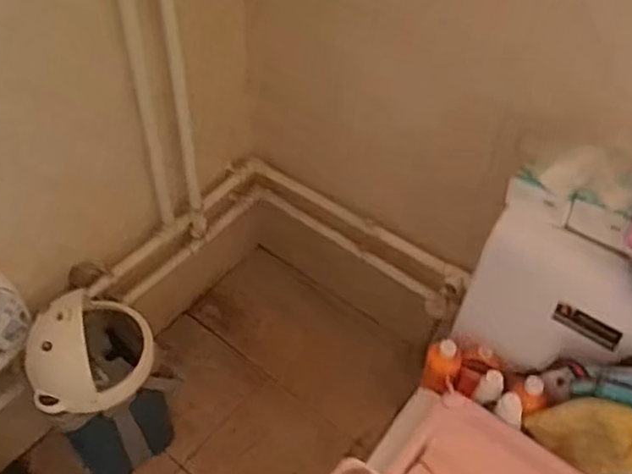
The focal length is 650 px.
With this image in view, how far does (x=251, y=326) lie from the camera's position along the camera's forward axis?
1752mm

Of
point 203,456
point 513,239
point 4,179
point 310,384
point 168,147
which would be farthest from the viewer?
point 310,384

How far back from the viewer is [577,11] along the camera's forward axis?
3.160ft

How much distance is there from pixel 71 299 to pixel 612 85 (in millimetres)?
925

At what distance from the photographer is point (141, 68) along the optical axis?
1.144m

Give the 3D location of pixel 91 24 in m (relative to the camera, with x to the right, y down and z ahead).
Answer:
(-0.364, -0.346, 1.046)

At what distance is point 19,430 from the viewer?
52.29 inches

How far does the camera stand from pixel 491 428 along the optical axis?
99.4cm

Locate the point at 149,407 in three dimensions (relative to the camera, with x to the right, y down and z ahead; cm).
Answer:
(-36.8, 37.7, 142.8)

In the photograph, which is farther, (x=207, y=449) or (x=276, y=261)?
(x=276, y=261)

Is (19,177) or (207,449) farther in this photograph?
(207,449)

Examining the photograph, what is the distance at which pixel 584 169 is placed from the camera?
886mm

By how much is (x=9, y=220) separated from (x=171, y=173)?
1.074 ft

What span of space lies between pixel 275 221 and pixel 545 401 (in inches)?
36.89

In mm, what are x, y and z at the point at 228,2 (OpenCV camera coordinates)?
(-172, -458, 1267)

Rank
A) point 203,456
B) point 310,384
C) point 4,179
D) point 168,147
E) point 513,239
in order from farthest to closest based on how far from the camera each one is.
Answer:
1. point 310,384
2. point 203,456
3. point 168,147
4. point 4,179
5. point 513,239

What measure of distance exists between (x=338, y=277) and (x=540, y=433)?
82.9cm

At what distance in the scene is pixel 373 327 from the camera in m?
1.760

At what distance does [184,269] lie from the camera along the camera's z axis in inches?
66.24

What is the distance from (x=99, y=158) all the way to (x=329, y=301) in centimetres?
78.4

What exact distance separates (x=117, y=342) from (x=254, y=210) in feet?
1.922

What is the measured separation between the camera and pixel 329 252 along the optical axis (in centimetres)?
178.5

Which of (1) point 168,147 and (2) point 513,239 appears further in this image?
(1) point 168,147
